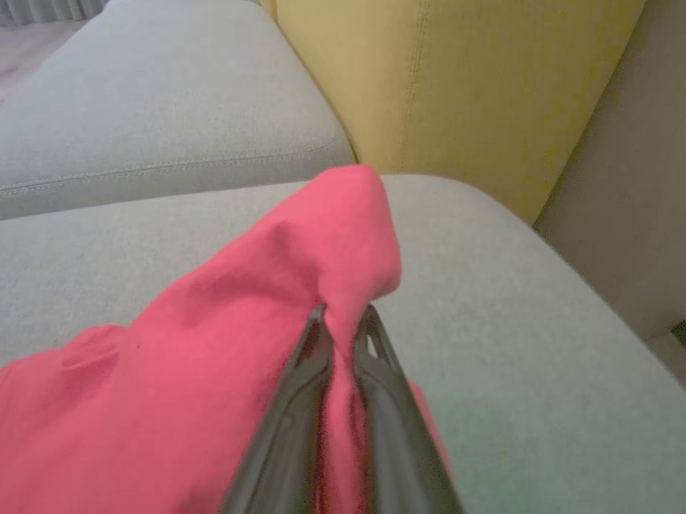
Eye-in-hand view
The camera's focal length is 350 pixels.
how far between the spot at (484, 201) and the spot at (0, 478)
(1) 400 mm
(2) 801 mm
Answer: (1) 400 mm
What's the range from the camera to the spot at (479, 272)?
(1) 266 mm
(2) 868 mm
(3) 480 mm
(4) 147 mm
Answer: (1) 266 mm
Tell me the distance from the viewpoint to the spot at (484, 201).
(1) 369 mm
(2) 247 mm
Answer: (1) 369 mm
